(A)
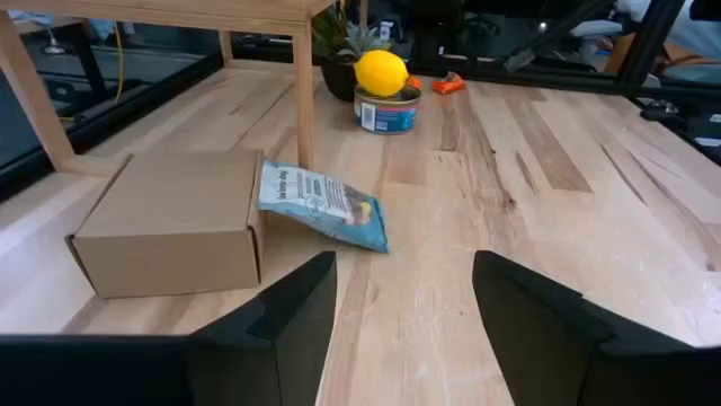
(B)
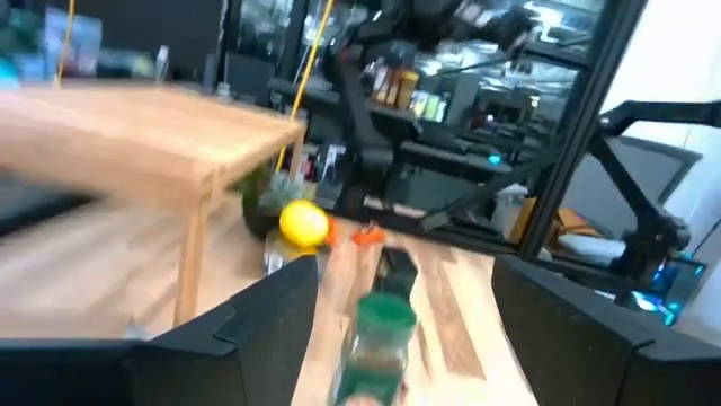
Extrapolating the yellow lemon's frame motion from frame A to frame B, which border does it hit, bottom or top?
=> bottom
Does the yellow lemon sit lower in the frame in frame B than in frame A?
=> yes
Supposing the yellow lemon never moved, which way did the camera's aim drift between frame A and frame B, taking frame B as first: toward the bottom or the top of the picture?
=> the bottom
